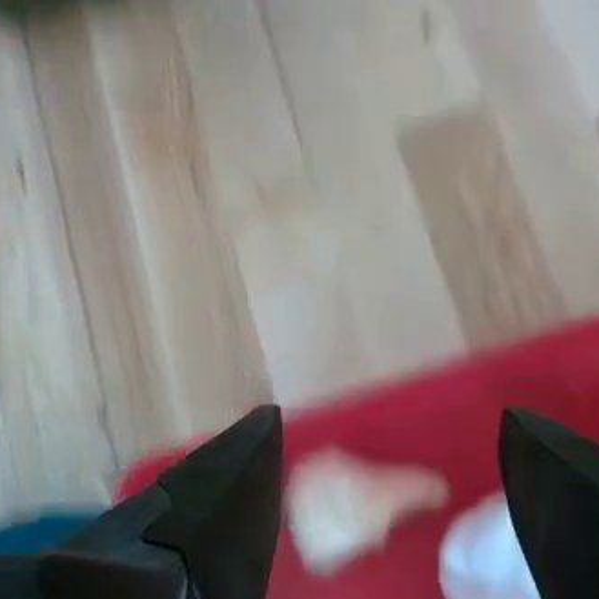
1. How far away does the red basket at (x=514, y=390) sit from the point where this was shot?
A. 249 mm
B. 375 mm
A.
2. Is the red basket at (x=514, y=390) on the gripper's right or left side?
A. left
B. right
B.
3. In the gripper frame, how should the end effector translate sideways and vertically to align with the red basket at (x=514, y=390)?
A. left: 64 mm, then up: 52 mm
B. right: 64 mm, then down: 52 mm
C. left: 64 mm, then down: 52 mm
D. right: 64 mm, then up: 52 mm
B.
